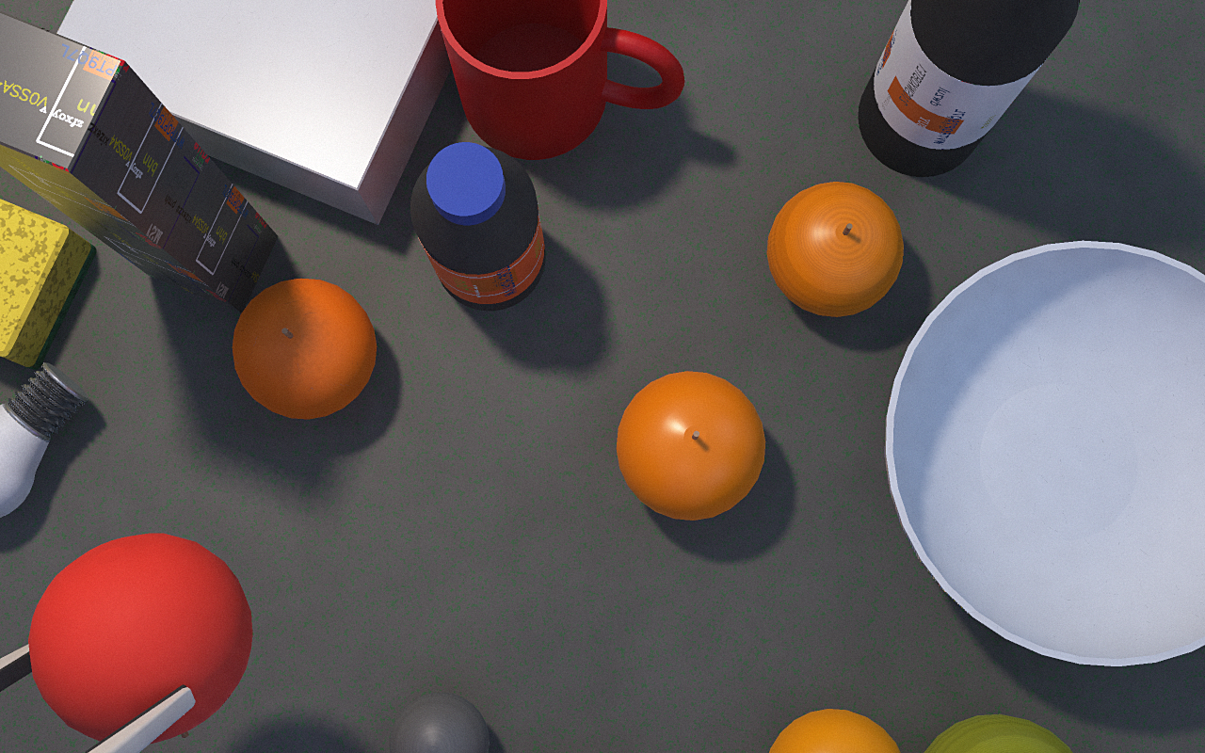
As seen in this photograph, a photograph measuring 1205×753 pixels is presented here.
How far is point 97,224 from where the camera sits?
535 mm

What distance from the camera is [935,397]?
0.62m

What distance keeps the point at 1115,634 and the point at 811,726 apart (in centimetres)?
13.9

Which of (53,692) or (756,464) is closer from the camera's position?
(53,692)

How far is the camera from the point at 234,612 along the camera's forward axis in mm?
468

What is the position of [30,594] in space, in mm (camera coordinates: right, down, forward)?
(-261, 99, 620)

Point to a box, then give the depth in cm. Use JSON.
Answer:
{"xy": [123, 166], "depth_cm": 46.9}

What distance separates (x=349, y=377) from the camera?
0.59m

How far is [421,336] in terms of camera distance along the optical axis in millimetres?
640

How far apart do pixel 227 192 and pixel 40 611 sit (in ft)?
0.63

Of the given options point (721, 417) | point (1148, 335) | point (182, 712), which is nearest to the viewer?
point (182, 712)

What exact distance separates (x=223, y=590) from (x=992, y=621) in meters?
0.31

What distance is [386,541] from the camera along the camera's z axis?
2.047ft

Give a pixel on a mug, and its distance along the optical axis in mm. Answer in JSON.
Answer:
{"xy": [555, 92], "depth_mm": 577}

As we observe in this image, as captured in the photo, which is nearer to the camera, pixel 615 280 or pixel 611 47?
pixel 611 47

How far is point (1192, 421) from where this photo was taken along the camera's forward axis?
619 millimetres

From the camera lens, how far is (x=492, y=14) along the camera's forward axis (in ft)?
2.10

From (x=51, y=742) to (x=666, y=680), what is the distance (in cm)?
27.7

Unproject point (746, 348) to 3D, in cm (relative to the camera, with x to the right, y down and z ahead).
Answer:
(6.7, -1.3, 63.9)
